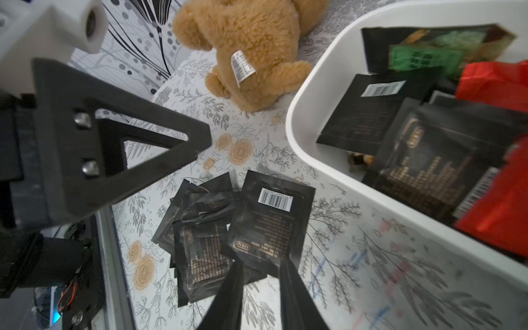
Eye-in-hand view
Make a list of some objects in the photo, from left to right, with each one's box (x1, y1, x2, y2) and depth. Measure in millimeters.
black packet: [152, 173, 233, 255], 222 mm
brown teddy bear: [173, 0, 329, 112], 186 mm
black packet: [173, 192, 240, 223], 218 mm
black packet: [174, 210, 266, 302], 189 mm
black packet: [221, 170, 315, 277], 192 mm
black packet: [317, 68, 443, 155], 174 mm
black packet: [361, 24, 507, 74], 158 mm
green packet: [361, 24, 516, 74], 140 mm
black packet: [362, 99, 521, 224], 128 mm
green packet: [389, 45, 464, 78], 164 mm
black packet: [434, 76, 458, 95], 148 mm

